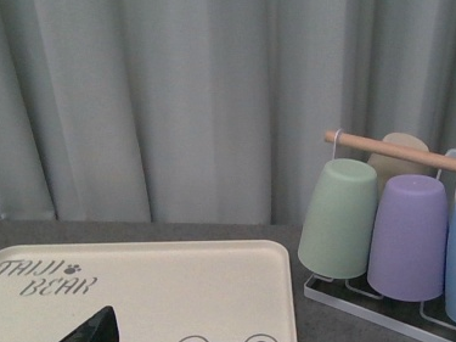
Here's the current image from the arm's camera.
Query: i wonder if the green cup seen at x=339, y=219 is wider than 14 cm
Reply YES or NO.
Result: NO.
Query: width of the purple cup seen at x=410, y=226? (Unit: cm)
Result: 6.7 cm.
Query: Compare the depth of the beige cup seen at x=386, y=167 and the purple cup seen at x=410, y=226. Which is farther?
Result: The beige cup.
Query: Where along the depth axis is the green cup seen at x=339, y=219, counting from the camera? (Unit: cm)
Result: 47.7 cm.
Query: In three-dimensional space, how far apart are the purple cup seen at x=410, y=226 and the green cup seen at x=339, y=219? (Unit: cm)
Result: 6.8 cm.
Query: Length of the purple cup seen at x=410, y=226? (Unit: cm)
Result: 12.2 cm.
